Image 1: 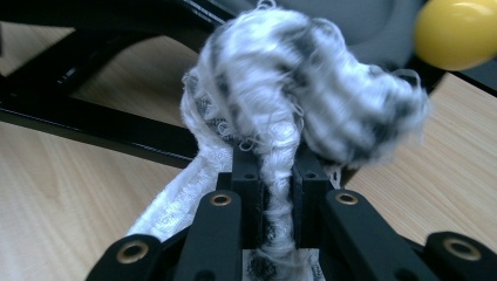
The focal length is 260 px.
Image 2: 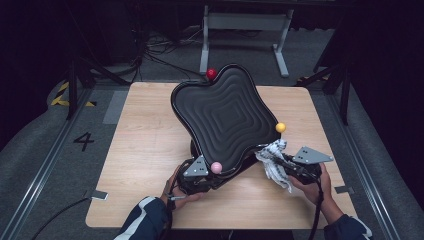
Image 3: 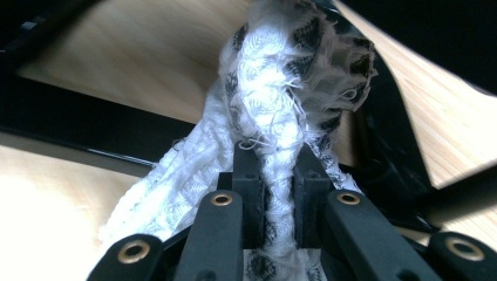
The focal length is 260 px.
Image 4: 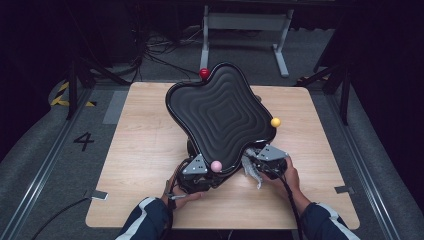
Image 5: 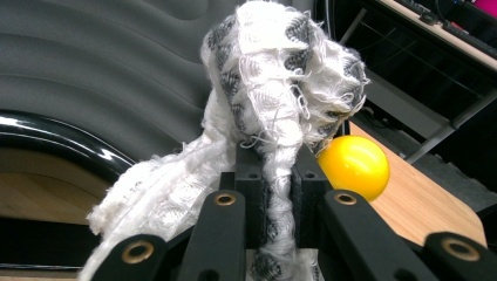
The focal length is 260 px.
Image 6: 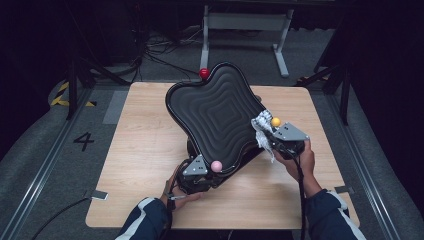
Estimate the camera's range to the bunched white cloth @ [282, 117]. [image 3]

0.082 meters.

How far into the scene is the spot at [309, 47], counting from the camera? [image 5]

0.087 meters.

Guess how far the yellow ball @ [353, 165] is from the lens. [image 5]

0.106 meters.

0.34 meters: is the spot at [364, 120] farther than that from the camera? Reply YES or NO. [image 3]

NO.

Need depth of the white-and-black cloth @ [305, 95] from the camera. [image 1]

0.088 meters.

